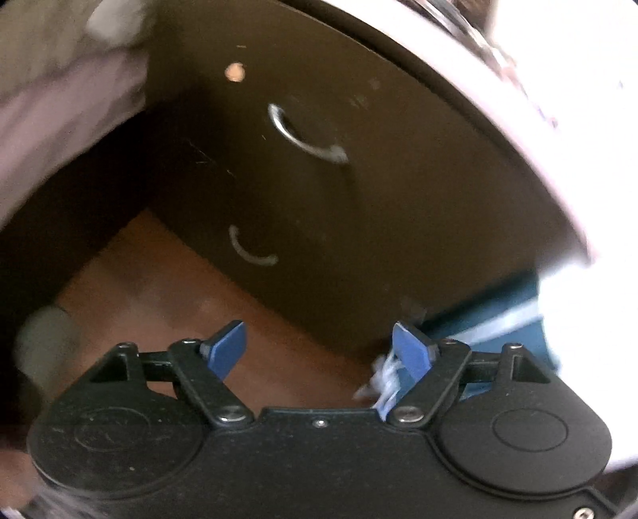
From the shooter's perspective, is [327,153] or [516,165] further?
[327,153]

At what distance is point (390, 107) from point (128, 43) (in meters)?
0.265

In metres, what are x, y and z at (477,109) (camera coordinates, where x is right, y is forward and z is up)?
(0.090, 0.138, 0.087)

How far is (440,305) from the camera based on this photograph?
0.273 m

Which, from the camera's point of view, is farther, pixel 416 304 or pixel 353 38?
pixel 416 304

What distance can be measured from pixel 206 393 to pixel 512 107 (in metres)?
0.203

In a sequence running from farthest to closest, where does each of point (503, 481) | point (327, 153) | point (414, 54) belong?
point (327, 153) > point (414, 54) > point (503, 481)

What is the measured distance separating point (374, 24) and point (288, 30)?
0.057m

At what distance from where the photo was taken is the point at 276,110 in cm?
20.0

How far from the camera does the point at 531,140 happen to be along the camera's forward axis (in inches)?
5.27

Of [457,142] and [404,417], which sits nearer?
[404,417]

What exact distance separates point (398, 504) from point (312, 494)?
1.4 cm

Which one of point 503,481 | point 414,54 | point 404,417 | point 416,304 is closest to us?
point 503,481

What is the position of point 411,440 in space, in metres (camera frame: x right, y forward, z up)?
(0.018, 0.051, -0.037)

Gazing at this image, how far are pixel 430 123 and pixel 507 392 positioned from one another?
156 mm

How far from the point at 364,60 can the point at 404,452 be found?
0.613 ft

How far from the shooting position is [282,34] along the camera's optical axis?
15.2 centimetres

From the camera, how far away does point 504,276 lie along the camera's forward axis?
21.4 centimetres

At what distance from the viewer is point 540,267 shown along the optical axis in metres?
0.188

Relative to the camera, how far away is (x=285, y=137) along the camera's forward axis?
0.215 m

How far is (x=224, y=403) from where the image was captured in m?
0.063

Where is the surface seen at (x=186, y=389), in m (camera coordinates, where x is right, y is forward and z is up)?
(-0.036, 0.067, -0.034)

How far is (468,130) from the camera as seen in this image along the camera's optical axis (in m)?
0.152
